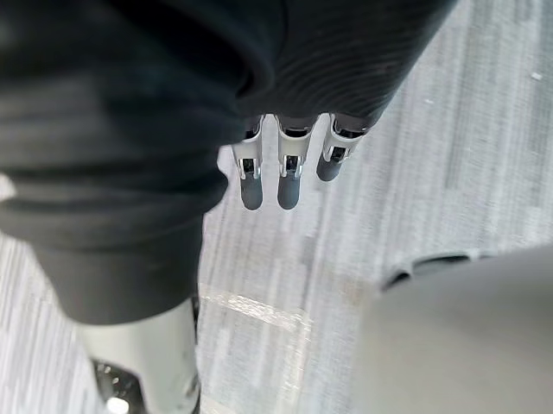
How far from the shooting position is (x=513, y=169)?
43.1 cm

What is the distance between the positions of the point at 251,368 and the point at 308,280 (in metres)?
0.24

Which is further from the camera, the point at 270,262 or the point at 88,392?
the point at 88,392

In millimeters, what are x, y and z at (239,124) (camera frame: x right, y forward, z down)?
(-7, 61, -22)

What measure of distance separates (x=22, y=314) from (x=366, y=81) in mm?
1479

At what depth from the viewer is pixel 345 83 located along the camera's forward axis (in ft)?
0.23

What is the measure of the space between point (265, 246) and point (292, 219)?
0.09m

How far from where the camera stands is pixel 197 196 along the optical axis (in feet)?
0.19

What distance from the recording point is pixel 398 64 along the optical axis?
6.6 cm

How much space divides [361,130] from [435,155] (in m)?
0.46

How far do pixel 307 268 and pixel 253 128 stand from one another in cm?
46.7

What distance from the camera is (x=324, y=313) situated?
0.52 m

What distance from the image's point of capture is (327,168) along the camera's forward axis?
171 millimetres

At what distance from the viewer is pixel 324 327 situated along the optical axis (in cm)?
51.7

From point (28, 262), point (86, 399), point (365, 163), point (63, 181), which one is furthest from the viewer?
point (28, 262)

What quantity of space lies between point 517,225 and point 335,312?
33.6 cm

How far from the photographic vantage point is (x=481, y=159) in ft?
1.48

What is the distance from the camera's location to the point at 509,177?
1.418 ft

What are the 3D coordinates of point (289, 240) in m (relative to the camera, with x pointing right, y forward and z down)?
(0.045, 0.574, 0.053)

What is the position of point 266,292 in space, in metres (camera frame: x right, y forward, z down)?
(-0.006, 0.581, 0.172)

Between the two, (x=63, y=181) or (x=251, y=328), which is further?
(x=251, y=328)

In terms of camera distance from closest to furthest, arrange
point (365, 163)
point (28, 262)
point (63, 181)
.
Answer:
1. point (63, 181)
2. point (365, 163)
3. point (28, 262)

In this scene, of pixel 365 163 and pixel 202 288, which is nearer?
pixel 365 163
